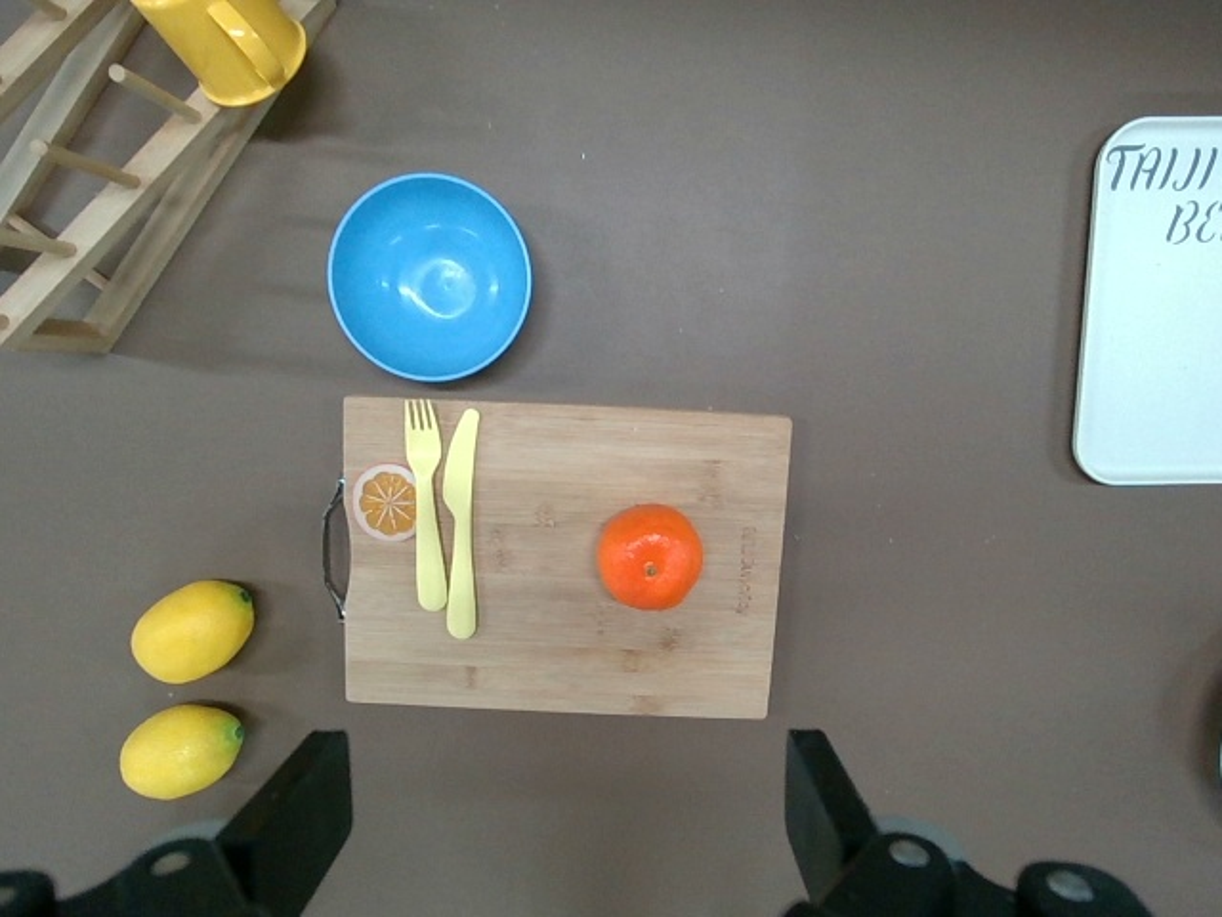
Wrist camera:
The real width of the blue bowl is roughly 13.4 centimeters.
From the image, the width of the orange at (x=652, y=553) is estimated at 7.0 centimeters.
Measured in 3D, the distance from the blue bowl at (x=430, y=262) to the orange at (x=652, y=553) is 25.6 centimeters.
